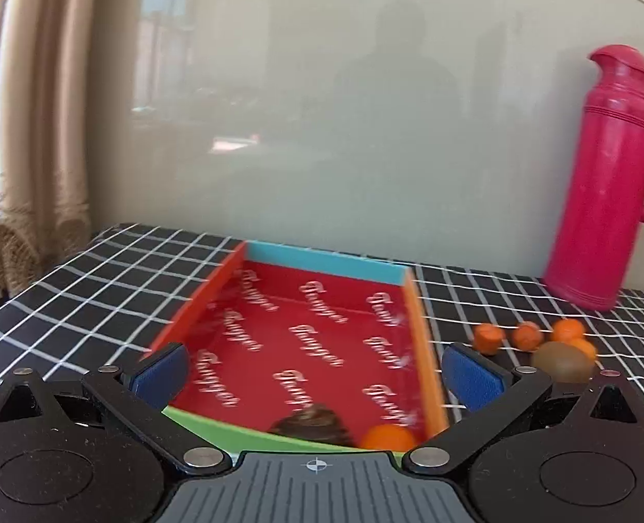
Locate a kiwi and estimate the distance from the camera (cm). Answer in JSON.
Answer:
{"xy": [563, 360], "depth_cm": 27.4}

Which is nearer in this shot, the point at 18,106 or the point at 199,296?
the point at 199,296

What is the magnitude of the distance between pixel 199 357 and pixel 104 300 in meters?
0.140

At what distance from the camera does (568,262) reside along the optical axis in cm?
47.7

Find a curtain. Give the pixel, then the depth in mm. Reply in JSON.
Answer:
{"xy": [38, 103], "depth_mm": 443}

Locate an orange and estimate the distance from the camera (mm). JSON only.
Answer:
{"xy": [387, 437], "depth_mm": 187}

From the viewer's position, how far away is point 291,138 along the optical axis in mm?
543

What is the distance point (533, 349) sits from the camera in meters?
0.345

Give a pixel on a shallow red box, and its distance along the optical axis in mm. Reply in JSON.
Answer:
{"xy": [317, 335], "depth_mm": 346}

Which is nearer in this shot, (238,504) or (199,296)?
(238,504)

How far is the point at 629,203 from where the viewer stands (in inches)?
15.92

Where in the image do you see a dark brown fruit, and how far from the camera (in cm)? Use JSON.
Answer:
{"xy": [312, 423], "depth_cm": 20.4}

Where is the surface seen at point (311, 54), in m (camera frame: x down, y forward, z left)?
(-0.295, 0.496, 0.015)

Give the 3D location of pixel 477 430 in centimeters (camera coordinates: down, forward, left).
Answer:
(3.4, 6.9, -3.2)

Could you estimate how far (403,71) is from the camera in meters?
0.493

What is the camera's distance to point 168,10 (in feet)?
1.579

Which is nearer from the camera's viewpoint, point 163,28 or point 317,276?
point 317,276

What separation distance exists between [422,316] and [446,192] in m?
0.315

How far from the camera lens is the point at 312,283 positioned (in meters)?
0.392

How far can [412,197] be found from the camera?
55.6 cm

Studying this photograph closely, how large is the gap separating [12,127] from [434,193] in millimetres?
648

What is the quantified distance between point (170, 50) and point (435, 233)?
1.652 ft
